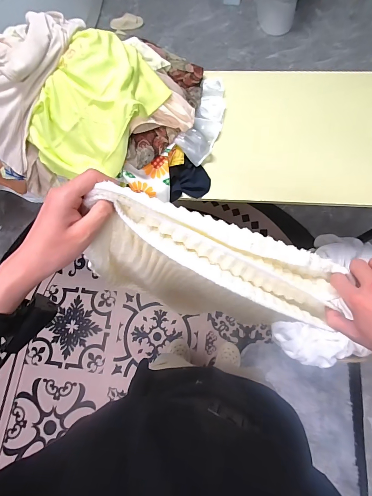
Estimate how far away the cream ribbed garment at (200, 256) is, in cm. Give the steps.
Edge pixels: (102, 230), (350, 316)
Real span ≈ 38.5 cm
Apparent span = √((350 - 102)² + (316 - 230)²) = 262 px
Focal length ≈ 280 px
Distance = focal length · real span / apparent span = 280 · 38.5 / 262 = 41.1 cm
